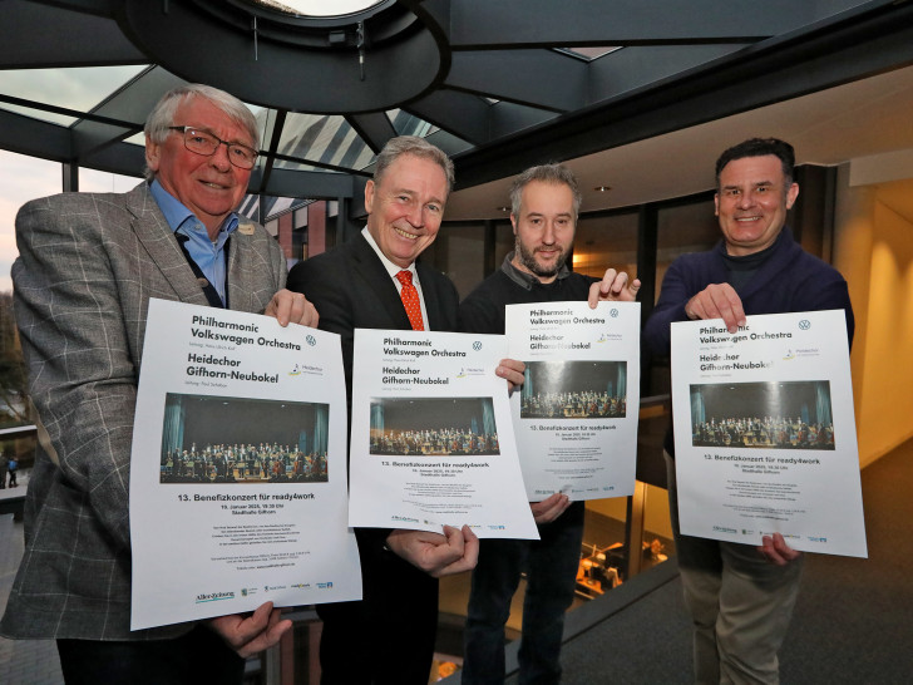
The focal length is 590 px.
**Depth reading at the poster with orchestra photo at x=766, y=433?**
Roughly 1.064 m.

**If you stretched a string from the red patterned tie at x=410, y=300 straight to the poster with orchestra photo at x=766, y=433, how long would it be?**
Roughly 0.708 m in a straight line.

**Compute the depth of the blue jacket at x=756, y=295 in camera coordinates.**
1.194 m or so.

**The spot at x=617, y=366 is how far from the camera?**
Close to 1.176 m.

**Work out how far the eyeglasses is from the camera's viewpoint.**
It's about 0.966 m away.

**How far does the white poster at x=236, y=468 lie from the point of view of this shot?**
It's roughly 0.794 m from the lens.

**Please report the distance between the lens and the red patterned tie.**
Its depth is about 1.187 m.

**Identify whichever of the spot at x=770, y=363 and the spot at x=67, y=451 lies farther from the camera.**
The spot at x=770, y=363 is further away.

